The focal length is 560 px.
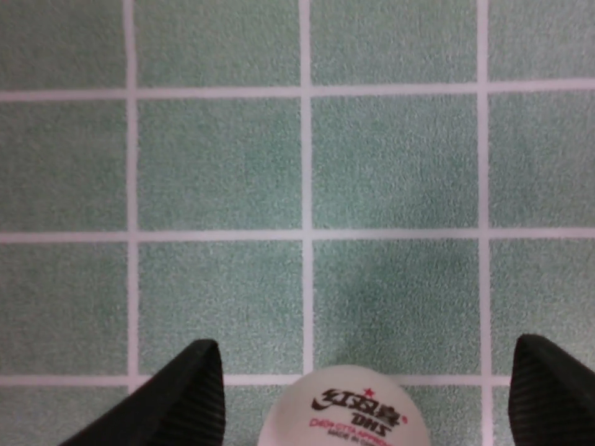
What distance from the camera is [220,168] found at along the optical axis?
158mm

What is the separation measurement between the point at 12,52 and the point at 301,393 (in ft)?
0.410

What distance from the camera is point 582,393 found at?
85 mm

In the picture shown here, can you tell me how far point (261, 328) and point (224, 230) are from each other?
0.095 feet

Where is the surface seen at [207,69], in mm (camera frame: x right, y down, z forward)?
(-25, -43, 160)

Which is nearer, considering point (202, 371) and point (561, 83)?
point (202, 371)

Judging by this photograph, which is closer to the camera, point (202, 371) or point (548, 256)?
point (202, 371)

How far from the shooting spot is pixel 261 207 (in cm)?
15.6

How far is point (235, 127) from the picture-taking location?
0.519 ft

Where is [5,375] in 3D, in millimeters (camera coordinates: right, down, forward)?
(-80, 42, 162)

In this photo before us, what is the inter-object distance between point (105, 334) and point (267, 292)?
46 millimetres

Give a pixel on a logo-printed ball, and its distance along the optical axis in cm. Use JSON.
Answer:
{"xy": [343, 409], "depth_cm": 11.7}

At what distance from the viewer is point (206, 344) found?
0.113 meters

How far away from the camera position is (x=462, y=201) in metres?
0.149

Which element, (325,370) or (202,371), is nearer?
(202,371)

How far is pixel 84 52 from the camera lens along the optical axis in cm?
16.4

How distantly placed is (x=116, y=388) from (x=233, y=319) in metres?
0.037

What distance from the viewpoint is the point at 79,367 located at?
6.29 inches
